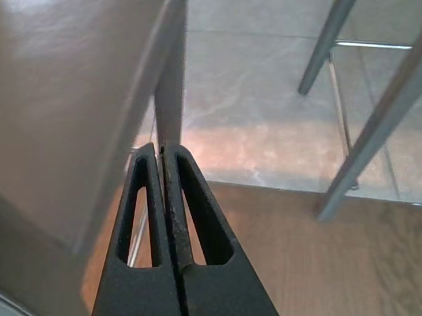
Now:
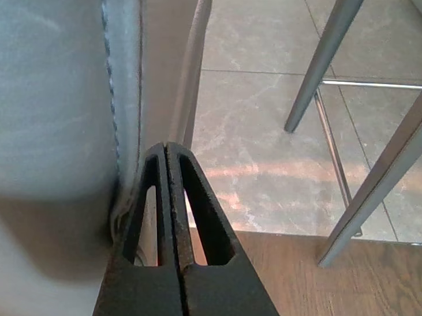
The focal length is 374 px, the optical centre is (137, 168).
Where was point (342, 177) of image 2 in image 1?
[346, 139]
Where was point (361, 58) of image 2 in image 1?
[387, 22]
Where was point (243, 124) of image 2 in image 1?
[256, 86]
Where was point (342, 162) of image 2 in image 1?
[349, 126]
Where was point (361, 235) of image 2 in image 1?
[362, 193]
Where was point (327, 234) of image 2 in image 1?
[329, 191]
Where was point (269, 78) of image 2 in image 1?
[287, 41]
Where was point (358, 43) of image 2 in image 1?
[386, 7]
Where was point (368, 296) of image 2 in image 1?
[362, 249]
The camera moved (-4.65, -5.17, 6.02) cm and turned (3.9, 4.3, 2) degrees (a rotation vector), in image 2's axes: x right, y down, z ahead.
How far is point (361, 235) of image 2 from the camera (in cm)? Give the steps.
In image 1: (362, 193)
Lens distortion: small
With the camera's turn undone = (362, 193) rotated by (-3.9, -4.3, -2) degrees = (328, 210)
Parallax in x = 328 - 361 = -33 px
Pixels from centre = 328 - 137 = 191 px
Depth = (focal length · move right - pixels from centre · move ahead) / parallax = (374 · (-4.65) - 191 · 6.02) / (-33) = (-1739.1 - 1149.82) / (-33) = -2888.92 / (-33) = 87.5 cm
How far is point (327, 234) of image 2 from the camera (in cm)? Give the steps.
In image 1: (329, 191)
Lens distortion: small
With the camera's turn undone = (329, 191) rotated by (-3.9, -4.3, -2) degrees = (297, 209)
Parallax in x = 297 - 327 = -30 px
Pixels from centre = 297 - 137 = 160 px
Depth = (focal length · move right - pixels from centre · move ahead) / parallax = (374 · (-4.65) - 160 · 6.02) / (-30) = (-1739.1 - 963.2) / (-30) = -2702.3 / (-30) = 90.1 cm
